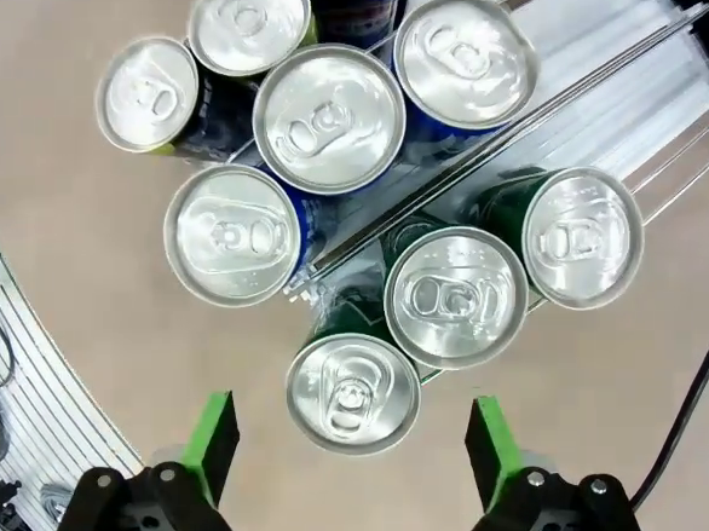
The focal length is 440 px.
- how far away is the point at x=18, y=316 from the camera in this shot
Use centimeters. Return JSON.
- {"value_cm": 46.9}
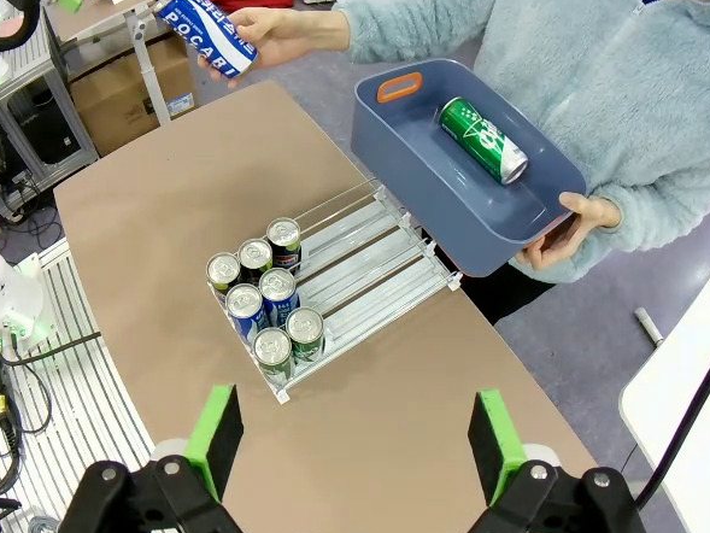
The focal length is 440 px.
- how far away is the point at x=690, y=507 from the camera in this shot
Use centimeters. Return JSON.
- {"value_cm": 59.2}
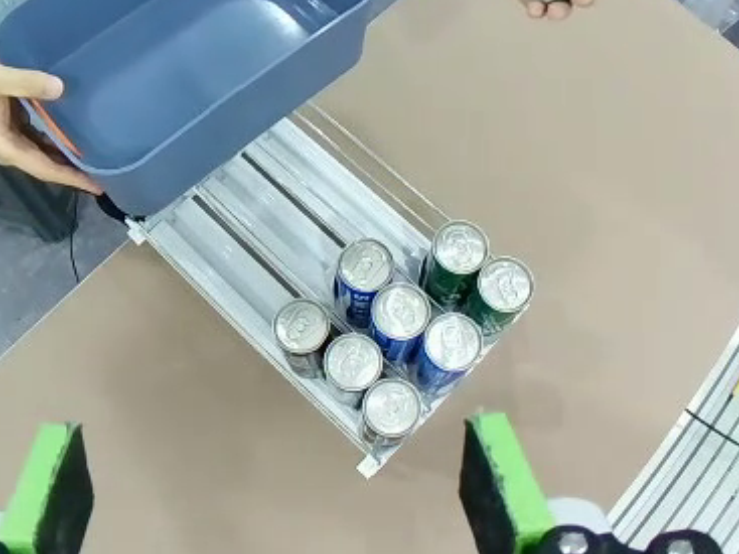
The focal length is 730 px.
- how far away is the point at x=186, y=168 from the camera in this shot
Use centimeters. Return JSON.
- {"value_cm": 53.1}
